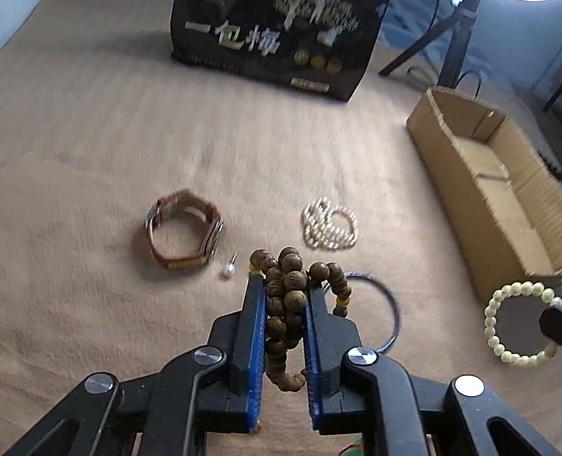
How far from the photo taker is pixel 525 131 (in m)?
0.556

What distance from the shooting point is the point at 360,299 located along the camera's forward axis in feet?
0.883

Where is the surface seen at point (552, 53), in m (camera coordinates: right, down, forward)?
(1.688, -1.034, 1.480)

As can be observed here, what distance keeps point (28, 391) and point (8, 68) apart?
36.8 centimetres

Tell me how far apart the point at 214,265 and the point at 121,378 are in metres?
0.106

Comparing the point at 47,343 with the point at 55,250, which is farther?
the point at 55,250

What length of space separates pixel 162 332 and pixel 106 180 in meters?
0.136

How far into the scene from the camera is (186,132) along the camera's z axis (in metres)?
0.319

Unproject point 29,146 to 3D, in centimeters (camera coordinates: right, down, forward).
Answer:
(-23.3, -7.0, 25.8)

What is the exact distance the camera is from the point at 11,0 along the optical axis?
0.971 ft

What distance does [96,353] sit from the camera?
0.648 ft

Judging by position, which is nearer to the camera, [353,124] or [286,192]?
[286,192]

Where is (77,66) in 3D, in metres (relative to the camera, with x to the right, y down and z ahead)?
(-0.241, -0.184, 0.330)

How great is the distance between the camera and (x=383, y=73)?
490mm

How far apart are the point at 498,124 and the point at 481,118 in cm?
3.6

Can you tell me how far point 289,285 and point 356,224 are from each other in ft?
0.685

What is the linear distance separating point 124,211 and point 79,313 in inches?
3.49

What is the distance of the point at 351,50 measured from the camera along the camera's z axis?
1.183ft

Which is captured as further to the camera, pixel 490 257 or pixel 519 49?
pixel 519 49

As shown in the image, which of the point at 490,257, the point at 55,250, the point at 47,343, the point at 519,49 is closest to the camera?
the point at 47,343

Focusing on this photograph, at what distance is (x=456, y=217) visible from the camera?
12.90 inches

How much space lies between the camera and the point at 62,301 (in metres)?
0.207

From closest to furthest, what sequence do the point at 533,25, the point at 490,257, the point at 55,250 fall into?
the point at 55,250 < the point at 490,257 < the point at 533,25
